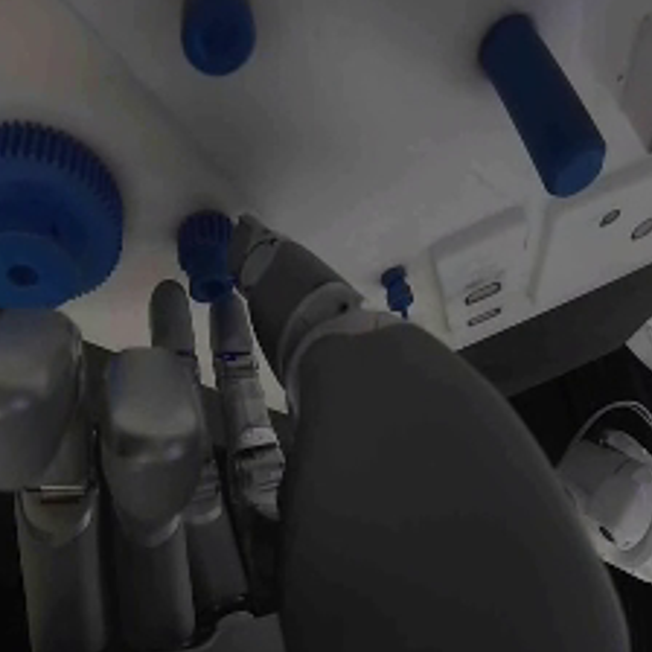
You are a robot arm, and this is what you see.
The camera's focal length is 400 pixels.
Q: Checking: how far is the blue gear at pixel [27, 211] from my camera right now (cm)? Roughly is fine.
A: 9 cm
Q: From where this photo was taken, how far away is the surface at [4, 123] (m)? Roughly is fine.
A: 0.08 m
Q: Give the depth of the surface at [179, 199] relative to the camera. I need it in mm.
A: 125 mm
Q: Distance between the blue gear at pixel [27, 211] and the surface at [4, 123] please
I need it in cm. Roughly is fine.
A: 2 cm
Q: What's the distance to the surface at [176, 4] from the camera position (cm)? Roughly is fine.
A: 7 cm
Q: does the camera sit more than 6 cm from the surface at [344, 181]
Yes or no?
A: yes
